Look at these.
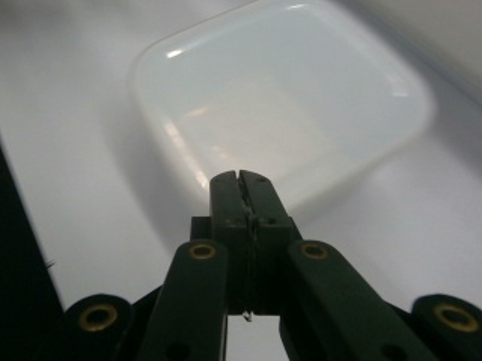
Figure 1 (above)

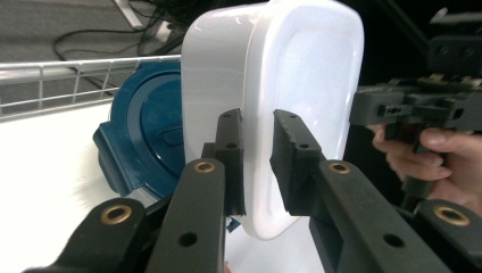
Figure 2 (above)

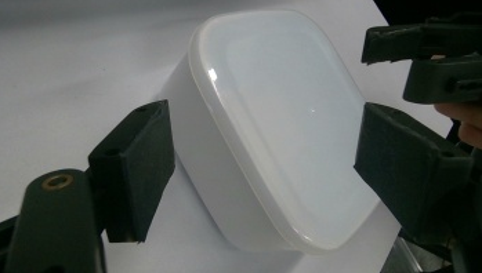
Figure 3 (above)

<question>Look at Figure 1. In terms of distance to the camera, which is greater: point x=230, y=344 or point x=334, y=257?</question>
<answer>point x=230, y=344</answer>
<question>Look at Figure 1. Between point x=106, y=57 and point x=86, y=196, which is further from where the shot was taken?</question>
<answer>point x=106, y=57</answer>
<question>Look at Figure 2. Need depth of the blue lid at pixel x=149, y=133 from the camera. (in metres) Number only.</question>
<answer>0.177</answer>
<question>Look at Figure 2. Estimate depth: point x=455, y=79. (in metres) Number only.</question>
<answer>0.210</answer>
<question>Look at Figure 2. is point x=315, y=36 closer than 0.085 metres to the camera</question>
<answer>No.</answer>
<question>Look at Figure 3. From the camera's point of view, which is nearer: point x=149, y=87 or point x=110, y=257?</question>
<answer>point x=110, y=257</answer>
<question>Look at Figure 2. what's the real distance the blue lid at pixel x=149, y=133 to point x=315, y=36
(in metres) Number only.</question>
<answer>0.128</answer>
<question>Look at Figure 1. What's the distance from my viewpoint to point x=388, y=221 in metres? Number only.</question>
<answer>0.202</answer>
